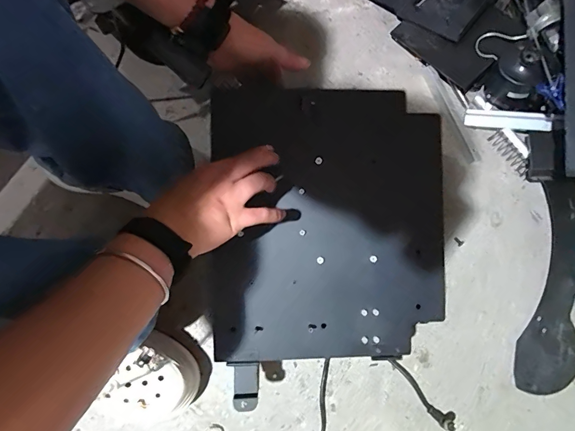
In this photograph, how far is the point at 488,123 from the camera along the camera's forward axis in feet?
1.96

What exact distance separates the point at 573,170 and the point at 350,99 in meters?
0.31

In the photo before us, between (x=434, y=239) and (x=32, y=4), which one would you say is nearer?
(x=32, y=4)

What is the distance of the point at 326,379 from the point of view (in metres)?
0.53

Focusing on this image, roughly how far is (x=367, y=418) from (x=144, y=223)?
41.1 centimetres

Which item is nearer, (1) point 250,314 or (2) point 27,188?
(1) point 250,314

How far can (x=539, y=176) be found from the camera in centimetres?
54.9

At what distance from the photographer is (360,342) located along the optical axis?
0.45 metres

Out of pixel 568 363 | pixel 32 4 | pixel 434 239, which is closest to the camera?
pixel 32 4

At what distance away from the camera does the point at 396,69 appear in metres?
0.63

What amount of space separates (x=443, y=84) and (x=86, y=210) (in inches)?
24.49

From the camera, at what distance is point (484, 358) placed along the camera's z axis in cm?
52.5

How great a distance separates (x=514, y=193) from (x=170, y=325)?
0.58 metres

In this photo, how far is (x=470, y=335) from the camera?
1.756ft

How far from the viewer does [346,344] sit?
450 mm

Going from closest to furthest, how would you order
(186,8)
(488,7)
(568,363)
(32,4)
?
(32,4)
(186,8)
(568,363)
(488,7)

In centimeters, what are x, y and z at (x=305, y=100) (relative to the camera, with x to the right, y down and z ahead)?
(2.4, -14.1, 45.1)

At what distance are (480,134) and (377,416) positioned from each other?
1.579 feet

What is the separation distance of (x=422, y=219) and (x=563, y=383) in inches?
13.45

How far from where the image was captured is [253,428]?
0.52 meters

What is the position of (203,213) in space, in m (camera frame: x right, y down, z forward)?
(-0.079, -0.002, 0.359)

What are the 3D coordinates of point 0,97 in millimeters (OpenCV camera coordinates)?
(-224, -93, 306)

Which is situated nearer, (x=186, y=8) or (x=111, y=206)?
(x=186, y=8)
